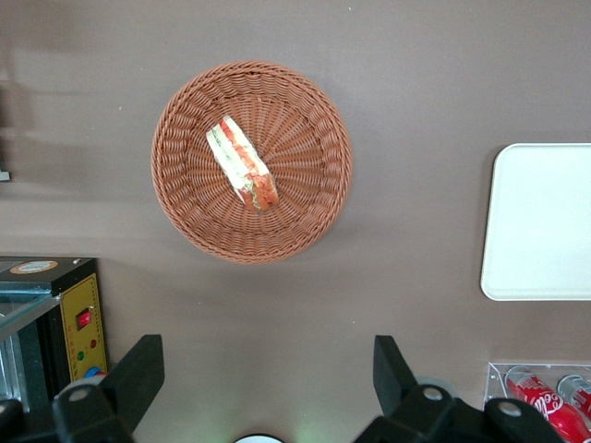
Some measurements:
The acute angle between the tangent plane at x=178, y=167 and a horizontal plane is 57°.
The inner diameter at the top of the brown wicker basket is 27.5 centimetres.
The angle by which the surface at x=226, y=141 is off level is 49°.
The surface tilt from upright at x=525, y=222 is 90°.
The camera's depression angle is 78°.
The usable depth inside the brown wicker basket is 4.7 centimetres.
